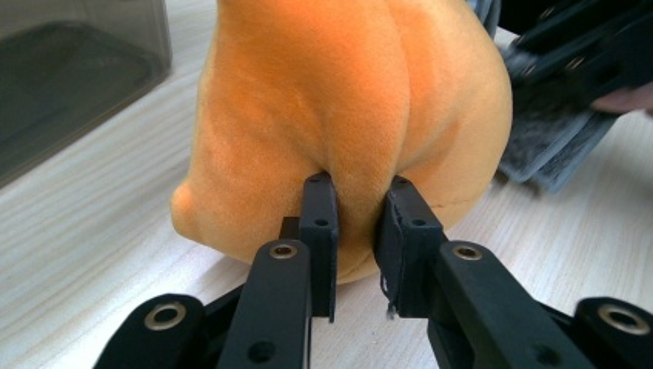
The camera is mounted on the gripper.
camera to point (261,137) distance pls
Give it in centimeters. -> approx. 9.5cm
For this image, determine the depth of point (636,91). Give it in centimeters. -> approx. 14.3cm
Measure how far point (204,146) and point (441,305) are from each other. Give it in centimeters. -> approx. 7.8cm
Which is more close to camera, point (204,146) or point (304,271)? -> point (304,271)
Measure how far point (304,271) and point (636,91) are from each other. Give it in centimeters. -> approx. 16.9cm
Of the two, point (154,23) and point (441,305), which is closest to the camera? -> point (441,305)
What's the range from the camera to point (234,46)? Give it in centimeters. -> approx. 8.9cm
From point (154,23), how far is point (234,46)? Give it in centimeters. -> approx. 15.6cm
